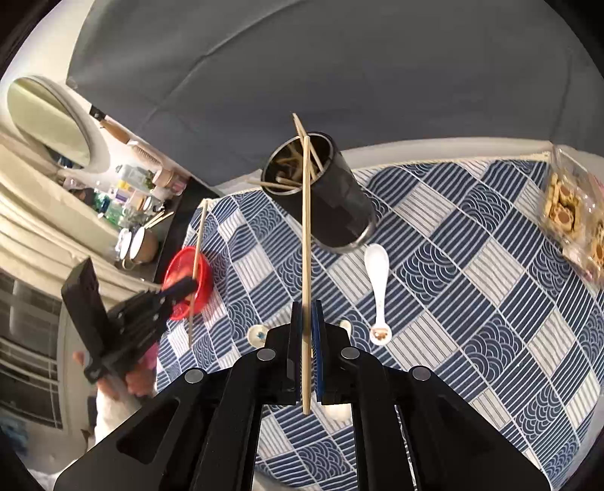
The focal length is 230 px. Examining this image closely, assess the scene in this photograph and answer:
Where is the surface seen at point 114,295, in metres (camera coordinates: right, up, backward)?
(-0.937, -0.222, -0.875)

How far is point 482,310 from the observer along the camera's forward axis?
8.84 inches

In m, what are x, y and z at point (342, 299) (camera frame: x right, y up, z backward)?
(0.062, -0.072, -0.337)

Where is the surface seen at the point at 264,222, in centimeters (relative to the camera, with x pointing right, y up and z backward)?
(-7.7, 6.1, -48.6)

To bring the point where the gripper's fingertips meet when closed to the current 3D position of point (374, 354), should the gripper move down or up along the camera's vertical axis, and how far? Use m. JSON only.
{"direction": "down", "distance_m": 0.103}

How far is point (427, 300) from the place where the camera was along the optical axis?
10.70 inches

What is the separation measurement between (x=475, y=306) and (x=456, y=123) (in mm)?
296

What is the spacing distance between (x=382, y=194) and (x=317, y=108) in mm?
186

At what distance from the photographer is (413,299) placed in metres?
0.283

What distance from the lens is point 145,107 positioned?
361 millimetres

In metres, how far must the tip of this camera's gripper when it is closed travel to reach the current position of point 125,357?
0.173

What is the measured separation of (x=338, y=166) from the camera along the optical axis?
24.7cm

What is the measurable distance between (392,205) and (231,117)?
34.8cm

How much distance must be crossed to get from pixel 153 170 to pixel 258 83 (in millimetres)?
486

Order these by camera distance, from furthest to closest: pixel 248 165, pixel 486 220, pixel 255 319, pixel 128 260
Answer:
pixel 128 260
pixel 248 165
pixel 255 319
pixel 486 220

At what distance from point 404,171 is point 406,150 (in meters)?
0.053

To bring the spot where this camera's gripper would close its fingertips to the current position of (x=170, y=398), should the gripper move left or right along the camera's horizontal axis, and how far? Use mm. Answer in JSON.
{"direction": "left", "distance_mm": 39}

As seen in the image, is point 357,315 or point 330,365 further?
point 357,315

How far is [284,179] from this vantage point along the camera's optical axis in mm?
287

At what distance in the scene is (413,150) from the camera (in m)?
0.360

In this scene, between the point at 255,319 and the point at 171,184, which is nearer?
the point at 255,319

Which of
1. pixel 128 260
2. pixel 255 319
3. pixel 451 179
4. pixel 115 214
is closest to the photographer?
pixel 451 179

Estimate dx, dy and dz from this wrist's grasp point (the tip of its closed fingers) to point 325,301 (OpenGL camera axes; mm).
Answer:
(37, -40, -221)

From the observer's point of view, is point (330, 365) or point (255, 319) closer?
point (330, 365)

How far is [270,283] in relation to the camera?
0.416 m

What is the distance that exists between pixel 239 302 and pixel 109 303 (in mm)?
972

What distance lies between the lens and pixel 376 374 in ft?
0.206
